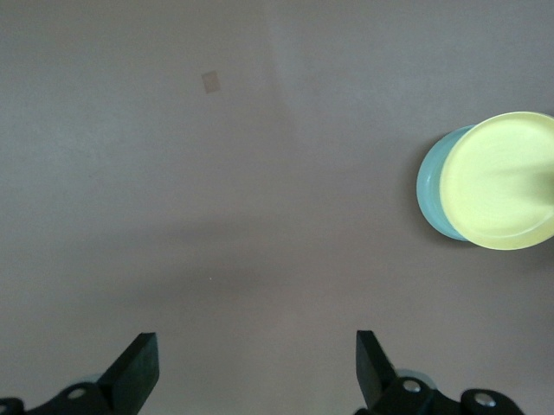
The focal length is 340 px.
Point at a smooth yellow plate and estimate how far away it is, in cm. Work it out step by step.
Position in the image: (497, 176)
Edge pixels: (496, 116), (496, 248)
Apparent size = 248 − 116 = 132 px
Physical size ≈ 17.9 cm
Depth = focal length × physical size ÷ apparent size = 340 × 17.9 ÷ 132 = 46.1 cm
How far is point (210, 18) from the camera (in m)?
0.49
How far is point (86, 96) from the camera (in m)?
0.52
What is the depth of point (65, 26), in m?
0.51
